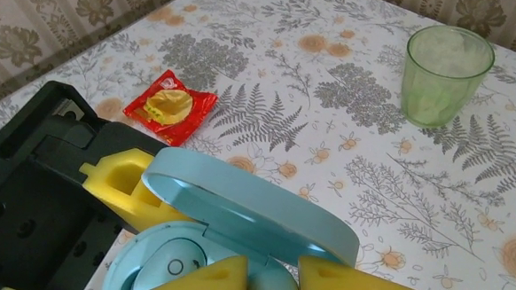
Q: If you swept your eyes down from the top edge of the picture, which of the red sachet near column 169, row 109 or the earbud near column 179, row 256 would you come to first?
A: the red sachet
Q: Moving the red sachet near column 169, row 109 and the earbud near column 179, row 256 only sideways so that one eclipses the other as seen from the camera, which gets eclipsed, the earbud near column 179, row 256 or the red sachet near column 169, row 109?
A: the red sachet
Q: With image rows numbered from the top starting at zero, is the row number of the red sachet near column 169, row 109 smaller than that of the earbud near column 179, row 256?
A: yes
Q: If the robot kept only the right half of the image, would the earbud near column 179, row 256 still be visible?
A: no
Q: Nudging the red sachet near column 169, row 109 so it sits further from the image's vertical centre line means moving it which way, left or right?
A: left
